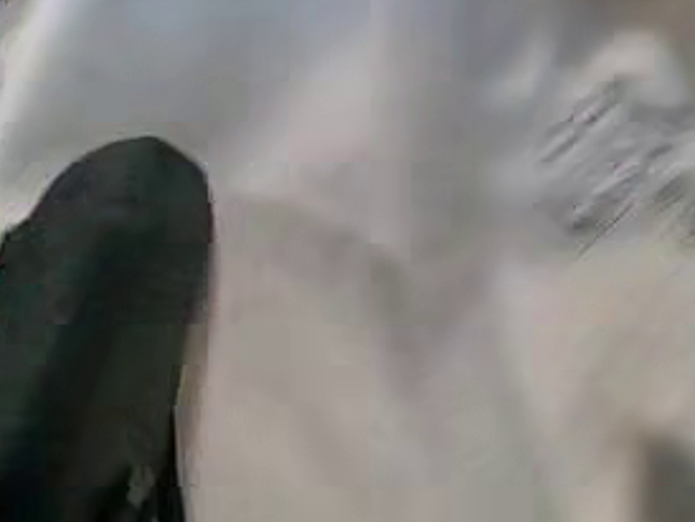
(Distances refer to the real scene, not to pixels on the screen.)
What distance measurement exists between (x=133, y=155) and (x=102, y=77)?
0.067 feet

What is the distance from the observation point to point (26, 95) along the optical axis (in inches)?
4.30

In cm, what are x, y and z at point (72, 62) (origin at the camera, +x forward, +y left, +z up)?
(11.0, 3.0, 2.1)

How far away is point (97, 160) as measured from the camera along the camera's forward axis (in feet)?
0.309

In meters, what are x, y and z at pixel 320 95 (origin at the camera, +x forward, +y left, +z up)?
(0.112, 0.003, 0.018)

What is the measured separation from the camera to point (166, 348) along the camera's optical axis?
85 mm

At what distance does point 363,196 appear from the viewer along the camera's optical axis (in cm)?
11.5

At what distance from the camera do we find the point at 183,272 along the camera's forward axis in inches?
3.61

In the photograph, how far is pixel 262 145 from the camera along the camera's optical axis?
0.366 ft

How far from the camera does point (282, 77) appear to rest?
0.112m

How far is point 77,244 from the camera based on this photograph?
79 mm

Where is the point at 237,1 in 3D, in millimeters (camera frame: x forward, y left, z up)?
(111, 12, 29)

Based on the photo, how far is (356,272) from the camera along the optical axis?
0.118 m
